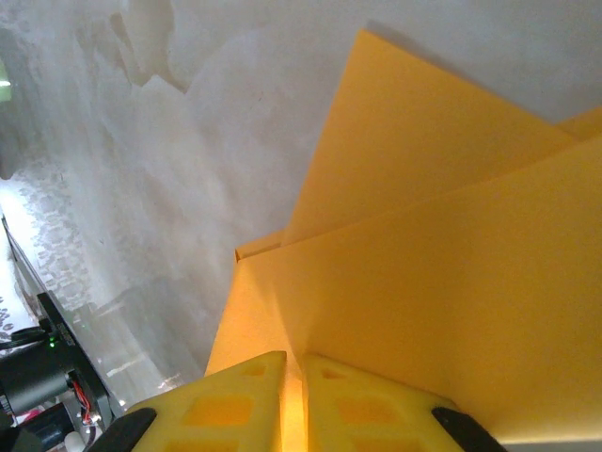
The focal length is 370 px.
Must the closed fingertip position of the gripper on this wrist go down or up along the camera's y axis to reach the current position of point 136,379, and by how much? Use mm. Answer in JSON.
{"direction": "down", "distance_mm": 62}

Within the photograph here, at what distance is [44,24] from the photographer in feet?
0.539

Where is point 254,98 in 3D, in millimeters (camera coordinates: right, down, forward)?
(-10, -28, 79)

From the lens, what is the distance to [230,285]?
11.0cm

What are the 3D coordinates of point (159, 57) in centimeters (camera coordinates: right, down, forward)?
(-4.0, -4.8, 10.2)

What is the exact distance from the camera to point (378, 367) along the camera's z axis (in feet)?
0.243

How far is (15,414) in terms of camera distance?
1.192 feet

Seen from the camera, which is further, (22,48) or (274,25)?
(22,48)

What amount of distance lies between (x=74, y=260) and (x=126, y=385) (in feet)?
0.326

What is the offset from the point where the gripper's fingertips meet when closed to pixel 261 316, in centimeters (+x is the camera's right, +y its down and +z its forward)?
(-1.1, -1.2, 0.5)

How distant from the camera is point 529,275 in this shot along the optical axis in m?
0.050

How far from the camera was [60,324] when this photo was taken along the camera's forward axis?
410mm

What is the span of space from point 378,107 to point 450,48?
0.044 ft

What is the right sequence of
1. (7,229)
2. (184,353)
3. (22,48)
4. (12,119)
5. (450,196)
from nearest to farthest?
(450,196) < (184,353) < (22,48) < (12,119) < (7,229)

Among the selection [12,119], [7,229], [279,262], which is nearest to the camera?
[279,262]

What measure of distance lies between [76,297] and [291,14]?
0.322 m

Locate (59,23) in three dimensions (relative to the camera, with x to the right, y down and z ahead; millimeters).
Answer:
(-99, -85, 150)

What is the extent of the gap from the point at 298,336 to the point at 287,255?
0.81 inches

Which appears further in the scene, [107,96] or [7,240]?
[7,240]

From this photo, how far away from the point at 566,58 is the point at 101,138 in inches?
6.40

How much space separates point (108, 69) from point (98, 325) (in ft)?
0.704

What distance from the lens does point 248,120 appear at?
0.083m

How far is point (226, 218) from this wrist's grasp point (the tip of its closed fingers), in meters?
0.045

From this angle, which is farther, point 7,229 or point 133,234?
point 7,229

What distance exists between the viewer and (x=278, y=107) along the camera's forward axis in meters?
0.075

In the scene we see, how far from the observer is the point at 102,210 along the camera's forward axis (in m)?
0.184

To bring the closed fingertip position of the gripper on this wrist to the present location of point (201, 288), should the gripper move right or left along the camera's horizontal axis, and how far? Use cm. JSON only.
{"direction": "left", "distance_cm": 3.5}
